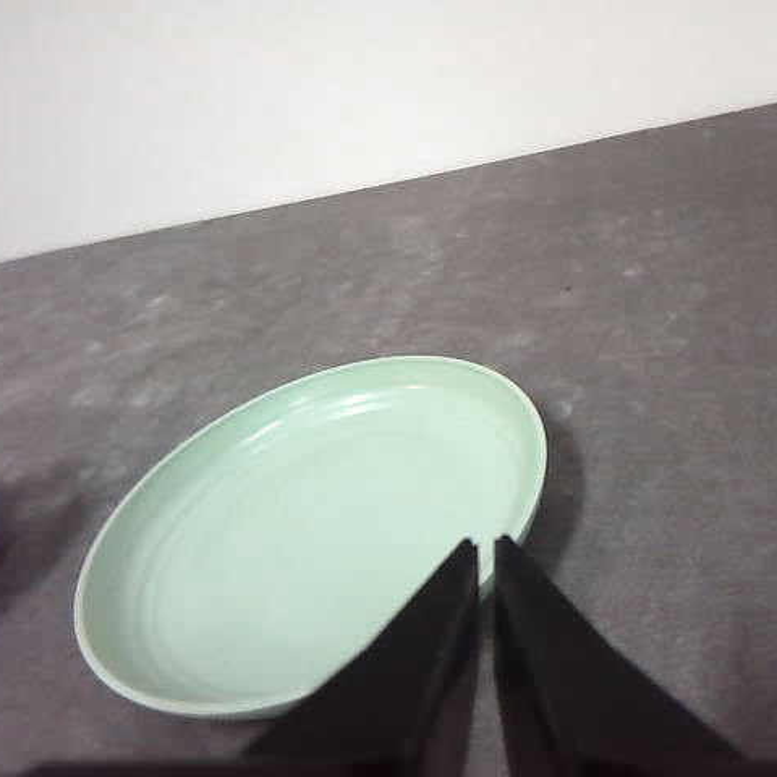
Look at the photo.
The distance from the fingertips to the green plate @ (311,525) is 22 cm.
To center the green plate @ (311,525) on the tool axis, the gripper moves 8 cm left and 11 cm down.
